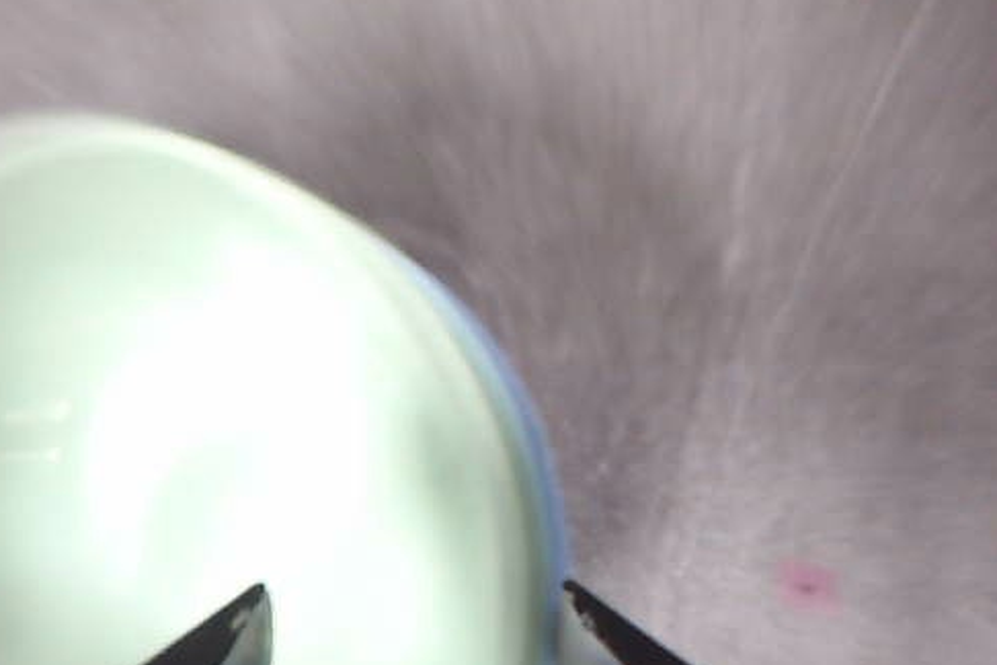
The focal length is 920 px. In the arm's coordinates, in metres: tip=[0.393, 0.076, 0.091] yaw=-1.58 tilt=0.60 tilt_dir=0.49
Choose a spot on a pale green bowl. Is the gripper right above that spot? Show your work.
Pale green bowl: pixel (115, 384)
Going straight down, the gripper lands at: (480, 597)
Offset right in the picture ≈ -0.082 m
Offset up in the picture ≈ 0.044 m
Picture right, in the arm's axes = (cos(yaw), sin(yaw)) = (cos(-1.58), sin(-1.58)) = (-0.009, -1.000)
Picture up, in the arm's axes = (-sin(yaw), cos(yaw)) = (1.000, -0.009)
Move = offset right × picture right + offset up × picture up = -0.082 × (-0.009, -1.000) + 0.044 × (1.000, -0.009) = (0.045, 0.082) m
New position = tip + move = (0.393, 0.076) + (0.045, 0.082) = (0.438, 0.158) m
Distance to move = √(0.045² + 0.082²) = 0.094 m
Lined up (within 0.02 m)? 0.094 ≥ 0.02, so no
